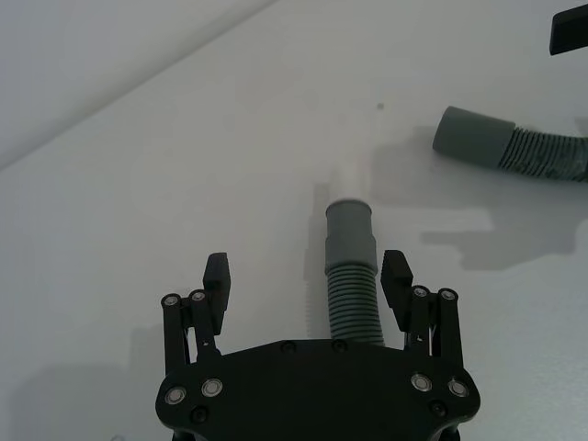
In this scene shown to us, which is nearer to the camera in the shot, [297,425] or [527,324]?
[297,425]

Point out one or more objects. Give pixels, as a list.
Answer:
- smooth grey cuff [350, 230]

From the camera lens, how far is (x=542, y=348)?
173mm

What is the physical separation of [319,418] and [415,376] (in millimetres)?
28

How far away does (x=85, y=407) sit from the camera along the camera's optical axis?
0.168m

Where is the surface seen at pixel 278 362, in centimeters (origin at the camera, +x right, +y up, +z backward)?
(-0.4, -3.6, -9.4)

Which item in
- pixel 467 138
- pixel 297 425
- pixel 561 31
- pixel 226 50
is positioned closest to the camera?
pixel 297 425

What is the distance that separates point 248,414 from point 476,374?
0.432ft

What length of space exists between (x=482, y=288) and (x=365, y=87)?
0.172 metres

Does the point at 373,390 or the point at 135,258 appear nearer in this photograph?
the point at 373,390

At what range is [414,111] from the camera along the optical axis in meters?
0.265

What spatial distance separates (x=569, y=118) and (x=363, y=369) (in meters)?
0.266

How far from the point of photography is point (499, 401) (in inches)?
6.34

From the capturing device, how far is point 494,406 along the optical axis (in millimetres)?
160

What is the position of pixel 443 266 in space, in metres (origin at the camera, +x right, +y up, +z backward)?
(0.083, -0.025, -0.199)

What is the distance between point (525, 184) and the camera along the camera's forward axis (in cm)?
22.6

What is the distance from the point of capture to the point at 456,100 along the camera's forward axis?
26.9 centimetres

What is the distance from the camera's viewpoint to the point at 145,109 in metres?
0.281
